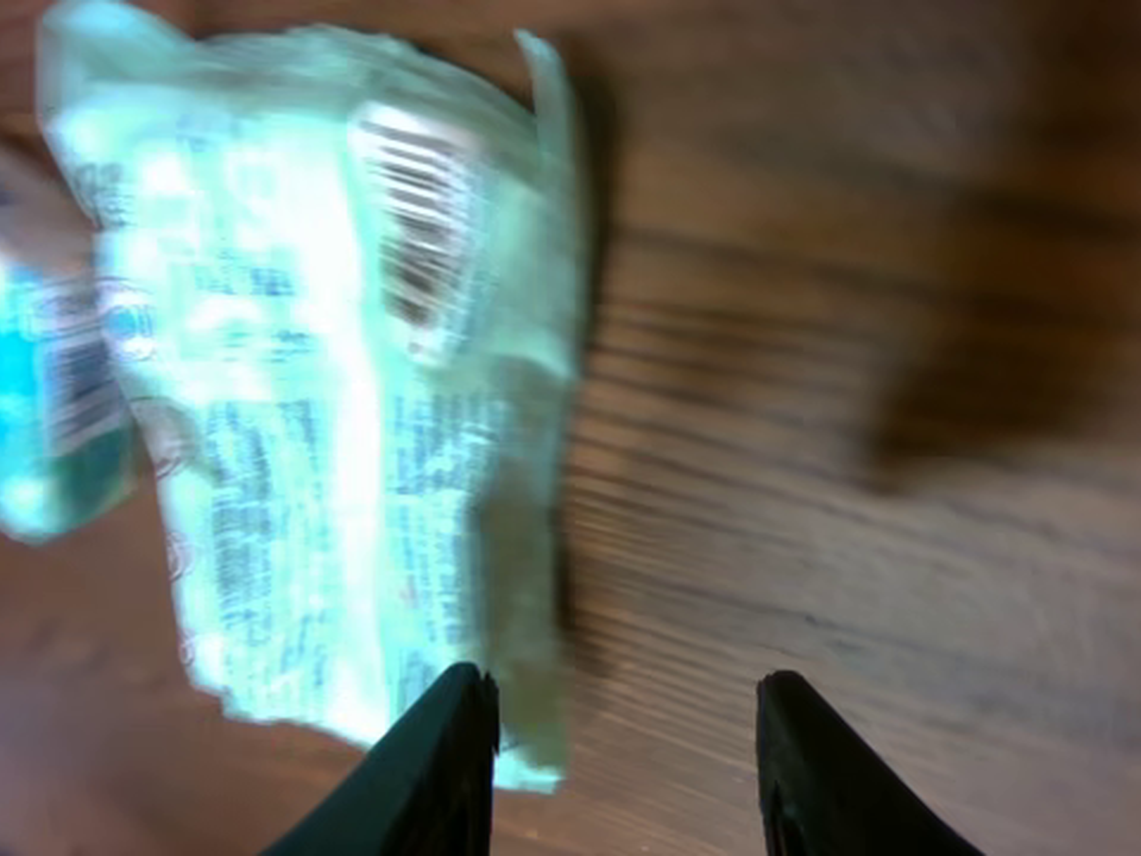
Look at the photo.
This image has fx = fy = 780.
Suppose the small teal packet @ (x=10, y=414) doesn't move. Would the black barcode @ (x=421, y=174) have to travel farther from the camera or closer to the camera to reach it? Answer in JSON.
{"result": "farther"}
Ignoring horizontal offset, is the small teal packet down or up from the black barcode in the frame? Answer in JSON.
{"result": "down"}
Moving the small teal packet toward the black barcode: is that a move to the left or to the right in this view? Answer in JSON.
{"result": "right"}
